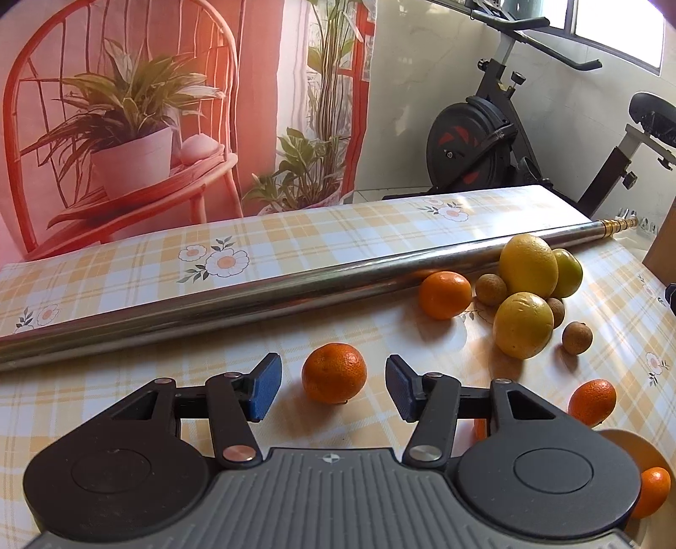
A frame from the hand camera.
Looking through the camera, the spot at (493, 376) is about 7.4 inches away.
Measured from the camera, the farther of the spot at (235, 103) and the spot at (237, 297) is the spot at (235, 103).
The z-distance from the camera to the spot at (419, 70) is 43.5 inches.
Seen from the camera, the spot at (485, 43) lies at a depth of 40.4 inches.
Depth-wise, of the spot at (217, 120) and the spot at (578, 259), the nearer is the spot at (578, 259).
